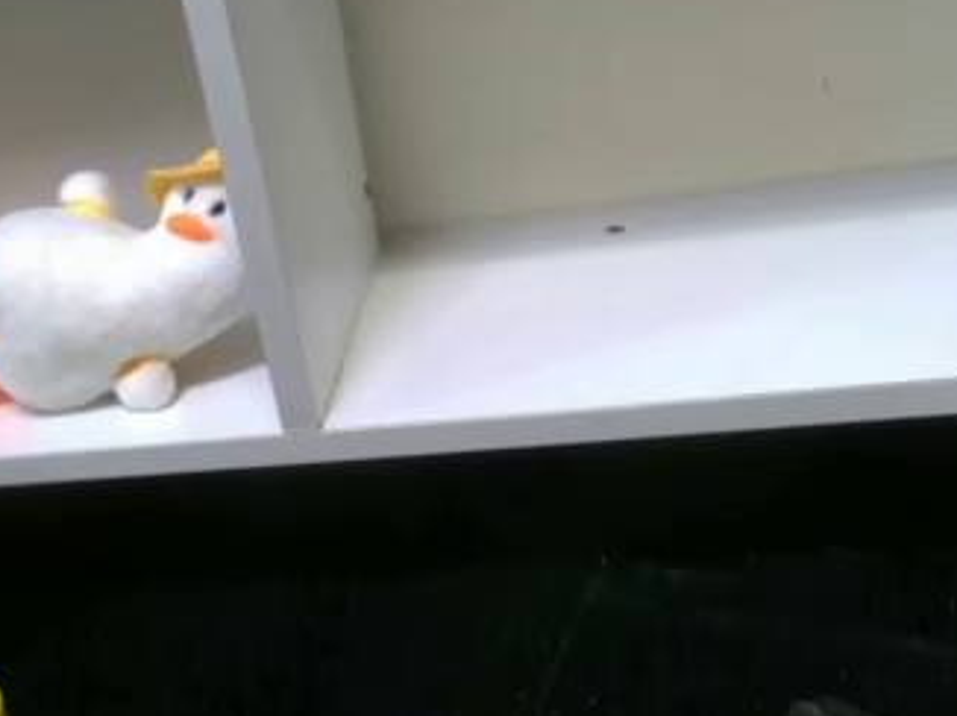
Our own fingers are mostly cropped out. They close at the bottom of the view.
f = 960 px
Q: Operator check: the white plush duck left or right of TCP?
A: Left, that's it.
